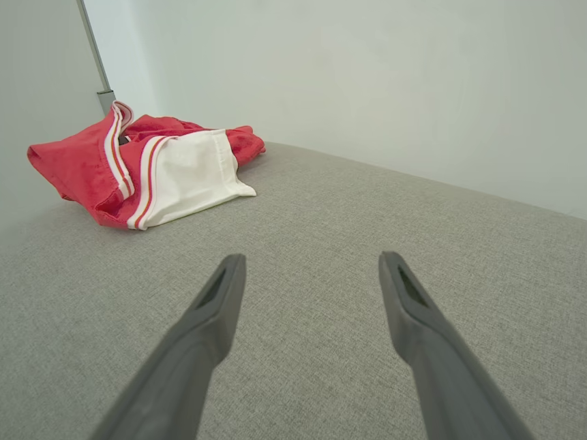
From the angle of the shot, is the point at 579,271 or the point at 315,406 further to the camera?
the point at 579,271

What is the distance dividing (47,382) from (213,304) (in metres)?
0.216

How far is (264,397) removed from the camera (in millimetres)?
178

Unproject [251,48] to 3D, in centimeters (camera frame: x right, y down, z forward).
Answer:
(-9.0, -37.9, 78.2)

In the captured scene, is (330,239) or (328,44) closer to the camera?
(330,239)

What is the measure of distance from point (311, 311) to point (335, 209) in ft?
0.458

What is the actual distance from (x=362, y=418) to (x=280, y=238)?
173mm

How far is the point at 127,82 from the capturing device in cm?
116.4

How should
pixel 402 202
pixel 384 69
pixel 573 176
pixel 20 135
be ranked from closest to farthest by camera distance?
1. pixel 402 202
2. pixel 573 176
3. pixel 384 69
4. pixel 20 135

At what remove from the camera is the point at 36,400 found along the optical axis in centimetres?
21.2

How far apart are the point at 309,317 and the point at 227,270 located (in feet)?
0.429

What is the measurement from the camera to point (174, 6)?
2.983 feet

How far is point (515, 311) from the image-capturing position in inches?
7.79

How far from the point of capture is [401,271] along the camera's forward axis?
3.78 inches

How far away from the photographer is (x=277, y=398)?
0.176 meters

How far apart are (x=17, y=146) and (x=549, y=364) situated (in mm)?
1189

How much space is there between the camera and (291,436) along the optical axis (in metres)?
0.159

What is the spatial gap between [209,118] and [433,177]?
65.7 centimetres

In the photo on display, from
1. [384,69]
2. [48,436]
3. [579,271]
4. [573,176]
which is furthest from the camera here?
[384,69]

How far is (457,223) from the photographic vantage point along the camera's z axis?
297 mm

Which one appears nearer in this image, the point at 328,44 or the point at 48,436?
the point at 48,436

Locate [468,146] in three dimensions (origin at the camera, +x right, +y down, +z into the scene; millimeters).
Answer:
(286, -122, 532)

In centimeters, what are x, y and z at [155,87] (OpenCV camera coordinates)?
(-43.4, -41.6, 112.6)
